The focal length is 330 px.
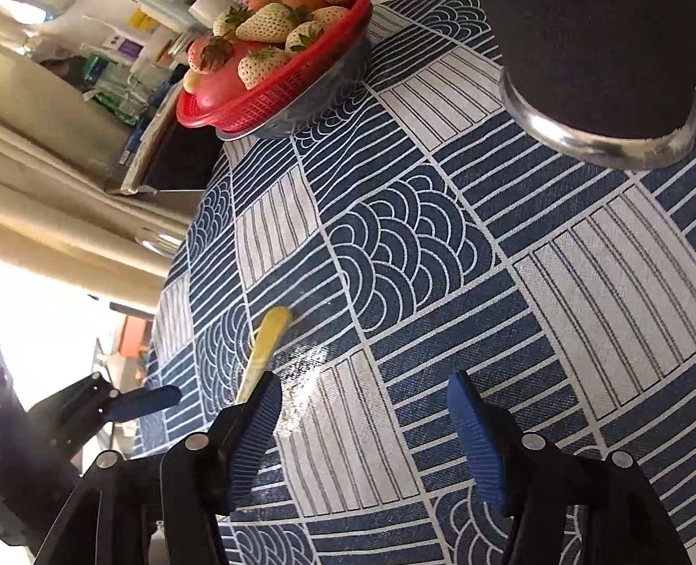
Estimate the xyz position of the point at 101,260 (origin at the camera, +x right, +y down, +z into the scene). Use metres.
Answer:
(-0.669, -0.066, 0.710)

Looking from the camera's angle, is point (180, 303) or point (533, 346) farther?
point (180, 303)

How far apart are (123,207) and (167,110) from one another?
531 millimetres

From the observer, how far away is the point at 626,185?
0.10 metres

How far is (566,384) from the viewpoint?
96 millimetres

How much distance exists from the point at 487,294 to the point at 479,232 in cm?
2.8

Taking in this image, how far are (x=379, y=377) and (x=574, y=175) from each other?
5.03 inches

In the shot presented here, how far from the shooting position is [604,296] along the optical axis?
9.6cm

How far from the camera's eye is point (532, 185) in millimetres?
125

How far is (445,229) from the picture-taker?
0.14m

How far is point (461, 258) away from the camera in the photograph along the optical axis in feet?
0.45

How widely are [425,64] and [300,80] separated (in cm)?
8.9

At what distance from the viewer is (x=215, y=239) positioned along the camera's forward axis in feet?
0.89

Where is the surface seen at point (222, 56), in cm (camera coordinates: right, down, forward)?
(-8.7, -15.5, 17.5)

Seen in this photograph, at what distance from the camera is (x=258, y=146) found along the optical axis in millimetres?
277

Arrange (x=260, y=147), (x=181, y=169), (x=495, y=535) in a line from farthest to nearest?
(x=181, y=169), (x=260, y=147), (x=495, y=535)

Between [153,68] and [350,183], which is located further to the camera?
[153,68]

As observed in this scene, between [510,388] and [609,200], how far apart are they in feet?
0.29

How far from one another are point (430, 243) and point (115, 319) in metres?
2.07

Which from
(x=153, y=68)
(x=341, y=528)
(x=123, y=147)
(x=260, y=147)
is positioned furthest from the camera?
(x=123, y=147)

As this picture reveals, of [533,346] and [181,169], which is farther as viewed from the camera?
[181,169]

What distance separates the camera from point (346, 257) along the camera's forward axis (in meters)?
0.17

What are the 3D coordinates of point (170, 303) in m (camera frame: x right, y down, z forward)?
(-0.176, 0.019, 0.291)
